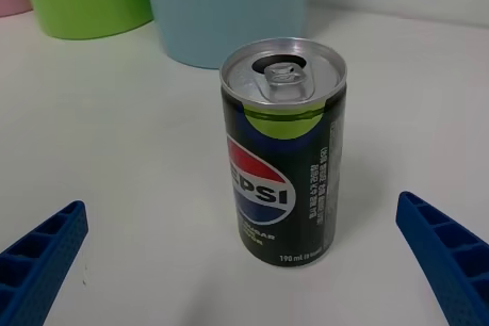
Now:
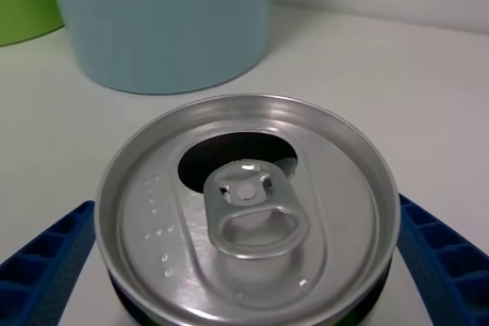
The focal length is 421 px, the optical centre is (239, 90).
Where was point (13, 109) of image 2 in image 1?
[120, 77]
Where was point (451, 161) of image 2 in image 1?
[431, 111]
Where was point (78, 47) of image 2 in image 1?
[164, 34]
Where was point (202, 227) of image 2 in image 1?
[264, 84]
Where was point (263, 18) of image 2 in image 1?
[299, 13]
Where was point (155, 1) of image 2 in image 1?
[222, 0]
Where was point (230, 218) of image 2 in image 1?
[275, 80]
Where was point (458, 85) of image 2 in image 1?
[448, 63]
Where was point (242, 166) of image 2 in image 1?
[281, 64]
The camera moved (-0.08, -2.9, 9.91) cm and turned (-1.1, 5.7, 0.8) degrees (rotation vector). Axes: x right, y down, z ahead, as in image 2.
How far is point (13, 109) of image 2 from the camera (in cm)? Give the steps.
Same point in image 1: (120, 77)
Lens distortion: small
Without the rotation = (120, 77) rotated by (1.1, -5.7, -0.8) degrees = (73, 70)
Parallax in x = 73 - 13 = 60 px
Pixels from centre = 73 - 239 = -166 px
Depth = (focal length * move right - pixels from centre * move ahead) / parallax = (421 * (-0.08) - (-166) * 9.91) / 60 = (-33.68 - (-1645.06)) / 60 = 1611.38 / 60 = 26.9 cm
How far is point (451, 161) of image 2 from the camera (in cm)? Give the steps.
Same point in image 1: (431, 111)
Lens distortion: small
Without the rotation = (431, 111) rotated by (1.1, -5.7, -0.8) degrees = (383, 100)
Parallax in x = 383 - 451 = -68 px
Pixels from centre = 383 - 239 = 144 px
Depth = (focal length * move right - pixels from centre * move ahead) / parallax = (421 * (-0.08) - 144 * 9.91) / (-68) = (-33.68 - 1427.04) / (-68) = -1460.72 / (-68) = 21.5 cm
